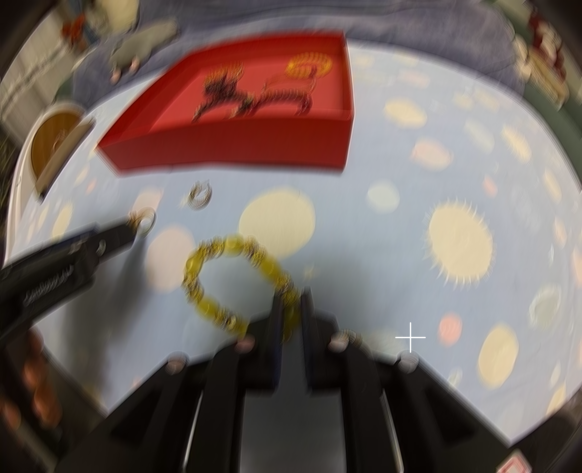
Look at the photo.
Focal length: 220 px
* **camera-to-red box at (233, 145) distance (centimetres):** 14.8
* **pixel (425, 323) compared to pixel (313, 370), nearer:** pixel (313, 370)
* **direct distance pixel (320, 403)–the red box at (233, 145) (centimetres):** 17.7
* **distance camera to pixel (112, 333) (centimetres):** 12.7
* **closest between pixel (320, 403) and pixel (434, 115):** pixel (320, 403)
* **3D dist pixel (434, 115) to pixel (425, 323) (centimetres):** 21.9
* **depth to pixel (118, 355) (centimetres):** 11.9
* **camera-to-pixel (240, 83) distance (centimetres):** 23.6
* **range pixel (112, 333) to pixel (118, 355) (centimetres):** 1.9
